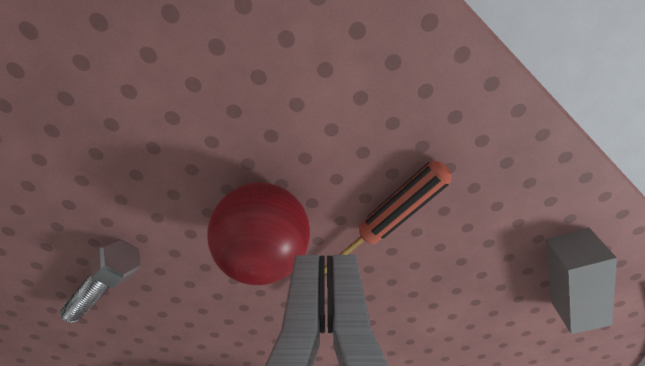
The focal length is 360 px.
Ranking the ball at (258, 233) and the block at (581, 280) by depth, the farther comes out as the block.
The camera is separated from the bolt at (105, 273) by 0.23 meters.
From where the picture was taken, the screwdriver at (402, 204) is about 0.21 meters away.
